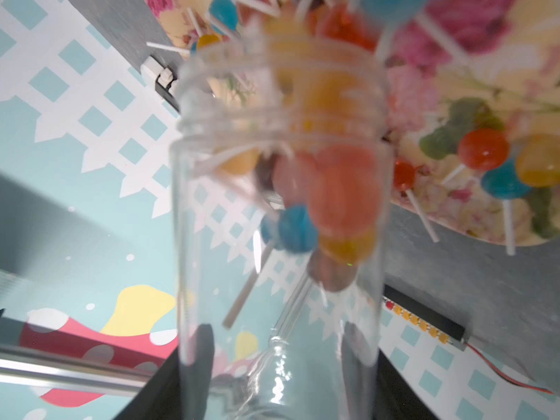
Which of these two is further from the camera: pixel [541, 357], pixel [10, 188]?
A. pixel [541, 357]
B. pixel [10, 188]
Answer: B
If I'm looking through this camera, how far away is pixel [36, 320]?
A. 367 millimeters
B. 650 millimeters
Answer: A
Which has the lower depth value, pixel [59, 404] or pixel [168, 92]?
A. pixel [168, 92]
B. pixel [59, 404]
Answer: A
